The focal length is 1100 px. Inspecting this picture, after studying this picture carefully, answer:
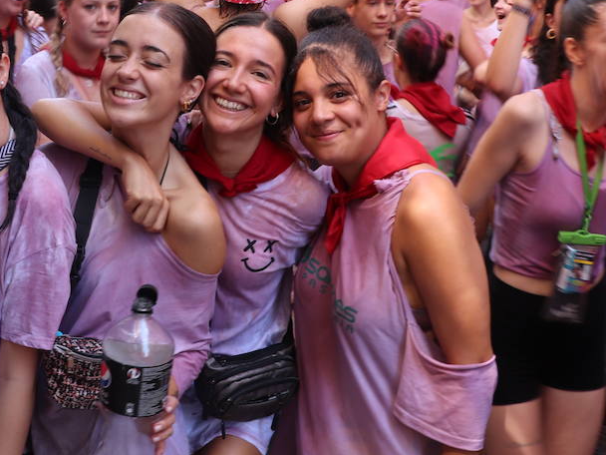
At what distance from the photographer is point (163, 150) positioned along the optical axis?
9.37ft

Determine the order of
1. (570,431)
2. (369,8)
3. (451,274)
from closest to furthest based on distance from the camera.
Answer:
(451,274) → (570,431) → (369,8)

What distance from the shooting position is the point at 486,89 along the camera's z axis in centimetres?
482

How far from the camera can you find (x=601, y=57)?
11.9 ft

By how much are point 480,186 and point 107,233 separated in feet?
4.65

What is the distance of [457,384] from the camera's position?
8.78 ft

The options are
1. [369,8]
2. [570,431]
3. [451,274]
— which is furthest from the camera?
[369,8]

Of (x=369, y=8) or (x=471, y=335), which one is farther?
(x=369, y=8)

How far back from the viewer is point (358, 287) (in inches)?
108

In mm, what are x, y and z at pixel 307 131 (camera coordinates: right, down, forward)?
(11, -247, 2829)

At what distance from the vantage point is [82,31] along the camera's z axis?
436cm

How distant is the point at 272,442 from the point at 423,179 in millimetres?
955

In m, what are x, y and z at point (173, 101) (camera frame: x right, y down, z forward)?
(-0.33, -0.32, 2.81)

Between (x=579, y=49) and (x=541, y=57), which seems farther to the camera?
(x=541, y=57)

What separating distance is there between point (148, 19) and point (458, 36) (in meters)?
3.33

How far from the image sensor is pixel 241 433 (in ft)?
9.59

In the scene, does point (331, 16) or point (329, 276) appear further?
point (331, 16)

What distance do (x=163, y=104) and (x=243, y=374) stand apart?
72 cm

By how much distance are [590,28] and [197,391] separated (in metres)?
1.93

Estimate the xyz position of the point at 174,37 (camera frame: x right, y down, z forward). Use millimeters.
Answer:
(-327, -487, 2785)

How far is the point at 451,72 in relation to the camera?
4.96 m

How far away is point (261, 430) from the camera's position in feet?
9.68

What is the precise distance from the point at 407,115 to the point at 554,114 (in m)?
0.81
